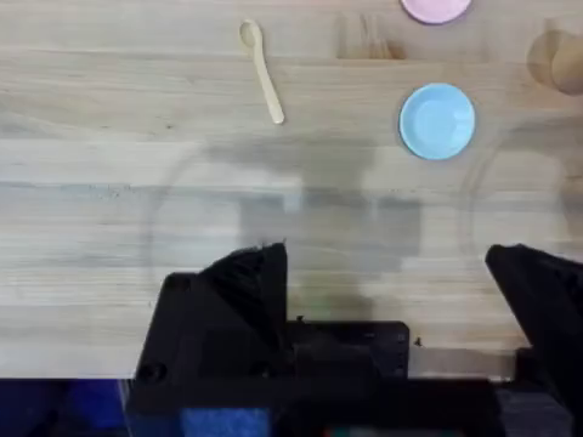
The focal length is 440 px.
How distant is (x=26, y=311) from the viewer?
1.591 ft

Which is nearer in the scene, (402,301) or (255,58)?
(255,58)

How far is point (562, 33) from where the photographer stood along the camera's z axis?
46.8cm

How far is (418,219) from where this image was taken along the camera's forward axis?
0.486 meters

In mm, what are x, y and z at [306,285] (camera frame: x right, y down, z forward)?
(17, 75, 490)

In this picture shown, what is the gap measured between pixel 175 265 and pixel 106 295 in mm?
84

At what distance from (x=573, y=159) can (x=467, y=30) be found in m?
0.181

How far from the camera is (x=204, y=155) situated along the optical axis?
1.548 feet

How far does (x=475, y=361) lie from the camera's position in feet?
1.660

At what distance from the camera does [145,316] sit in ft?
1.604

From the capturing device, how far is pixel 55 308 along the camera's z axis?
48.5 cm

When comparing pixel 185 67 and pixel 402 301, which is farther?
pixel 402 301

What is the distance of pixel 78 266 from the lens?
48.1 cm

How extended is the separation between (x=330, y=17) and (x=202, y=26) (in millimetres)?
133

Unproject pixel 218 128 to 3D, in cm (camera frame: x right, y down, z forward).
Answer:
(-7.8, -9.6, 46.9)

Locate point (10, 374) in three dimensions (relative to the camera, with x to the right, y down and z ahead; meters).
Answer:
(-0.316, 0.176, 0.493)

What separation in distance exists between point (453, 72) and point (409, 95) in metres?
0.052

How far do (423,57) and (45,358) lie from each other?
0.527 metres

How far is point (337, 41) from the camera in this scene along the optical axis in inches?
18.23

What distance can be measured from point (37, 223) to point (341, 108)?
0.350m
